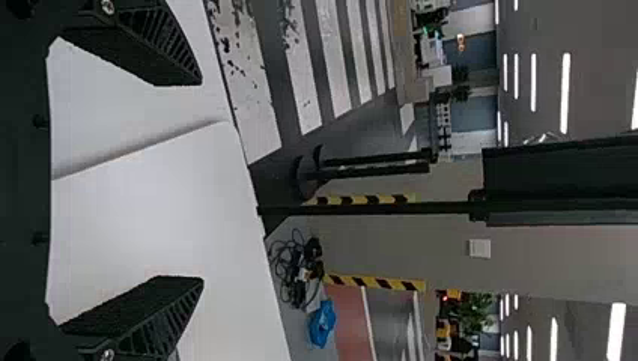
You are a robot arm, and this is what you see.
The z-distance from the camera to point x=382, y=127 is 489 cm.
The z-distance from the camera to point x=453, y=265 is 215 cm.
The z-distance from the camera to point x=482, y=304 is 976 cm.
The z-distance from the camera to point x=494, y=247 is 203 cm.
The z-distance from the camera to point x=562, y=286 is 195 cm.
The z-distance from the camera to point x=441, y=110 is 1292 cm.
